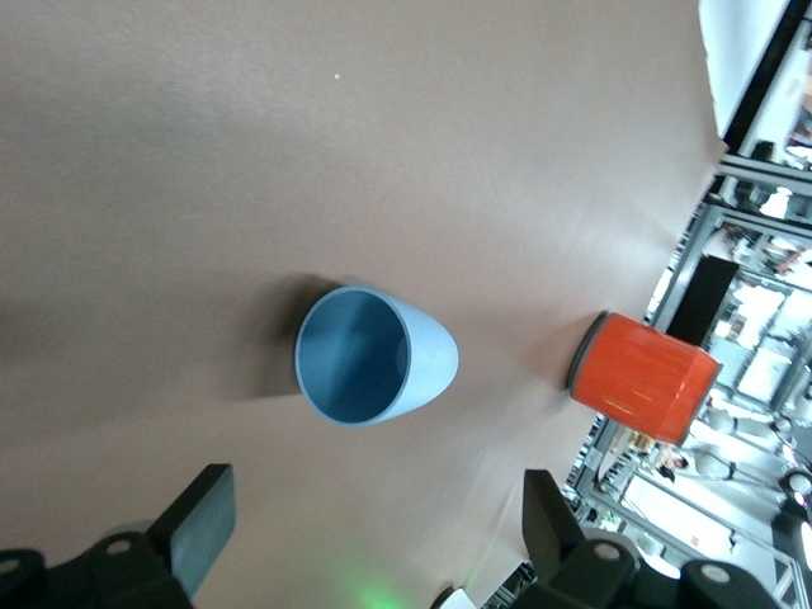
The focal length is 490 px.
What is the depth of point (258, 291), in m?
0.252
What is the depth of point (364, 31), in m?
0.240
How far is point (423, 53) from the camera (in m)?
0.277
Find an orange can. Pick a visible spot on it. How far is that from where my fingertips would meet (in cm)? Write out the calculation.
Where the fingertips would meet: at (379, 495), depth ≈ 16.4 cm
Orange can: at (632, 373), depth ≈ 80.7 cm
Ahead = object depth - fingertip depth = 80.7 - 16.4 = 64.3 cm
Right of the fingertips ≈ 37.7 cm
Down from the fingertips ≈ 4.3 cm
Straight-line distance = sqrt(ahead^2 + right^2 + down^2) = sqrt(64.3^2 + 37.7^2 + 4.3^2) = 74.7 cm
